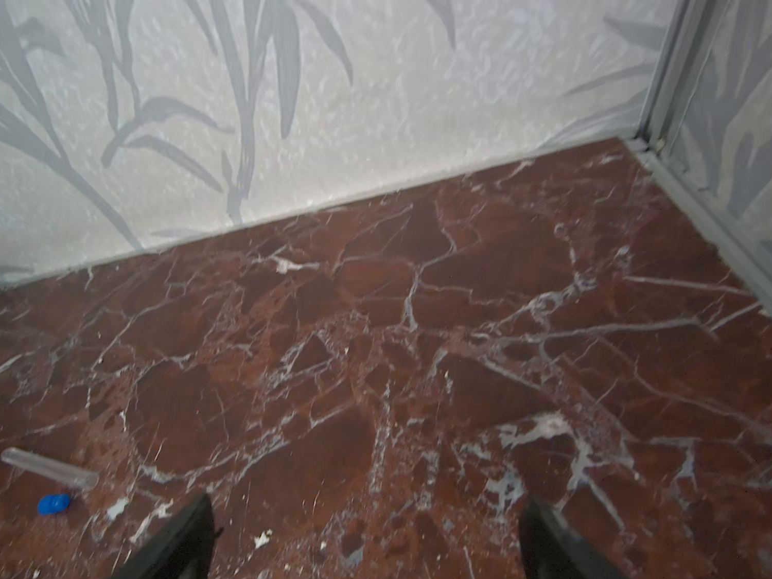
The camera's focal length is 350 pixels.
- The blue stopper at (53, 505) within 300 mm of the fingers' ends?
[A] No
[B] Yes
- A
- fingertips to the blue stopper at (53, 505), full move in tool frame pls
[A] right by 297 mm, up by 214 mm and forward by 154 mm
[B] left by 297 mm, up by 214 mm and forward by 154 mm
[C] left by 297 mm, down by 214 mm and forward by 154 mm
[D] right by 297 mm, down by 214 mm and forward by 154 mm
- C
